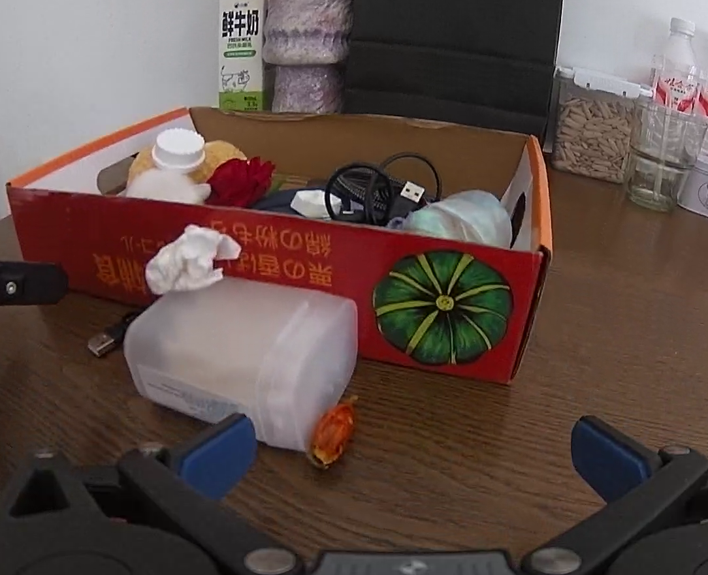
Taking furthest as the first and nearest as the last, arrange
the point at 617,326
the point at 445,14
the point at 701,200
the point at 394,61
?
the point at 394,61 > the point at 445,14 > the point at 701,200 > the point at 617,326

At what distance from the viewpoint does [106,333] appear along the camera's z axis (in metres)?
0.241

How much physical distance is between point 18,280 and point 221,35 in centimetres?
59.3

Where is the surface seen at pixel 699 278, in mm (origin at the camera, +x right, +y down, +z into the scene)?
(273, -10, 317)

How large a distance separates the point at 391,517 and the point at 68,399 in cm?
16.2

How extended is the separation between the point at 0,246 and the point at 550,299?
45.0cm

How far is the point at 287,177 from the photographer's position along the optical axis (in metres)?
0.447

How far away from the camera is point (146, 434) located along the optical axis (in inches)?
7.46

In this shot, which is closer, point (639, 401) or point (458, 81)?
point (639, 401)

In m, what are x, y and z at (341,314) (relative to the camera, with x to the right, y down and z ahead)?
(-0.005, 0.011, 0.196)

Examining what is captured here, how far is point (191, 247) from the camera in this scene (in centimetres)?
19.1

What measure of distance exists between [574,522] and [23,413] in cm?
25.0

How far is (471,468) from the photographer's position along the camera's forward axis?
0.177 metres

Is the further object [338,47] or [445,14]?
[338,47]

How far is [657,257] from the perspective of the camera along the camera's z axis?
34.6 cm

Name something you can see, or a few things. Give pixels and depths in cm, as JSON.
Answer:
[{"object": "dried orange flower", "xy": [333, 430], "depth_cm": 17.5}, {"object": "seed jar", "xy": [594, 136], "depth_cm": 49.6}, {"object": "red cardboard box", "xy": [297, 264], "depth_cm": 21.3}, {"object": "frosted plastic tub", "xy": [245, 348], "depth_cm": 17.2}, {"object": "crumpled tissue", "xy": [189, 257], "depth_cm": 18.9}]

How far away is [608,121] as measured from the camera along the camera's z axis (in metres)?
0.480

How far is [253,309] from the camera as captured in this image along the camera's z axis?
7.51 inches
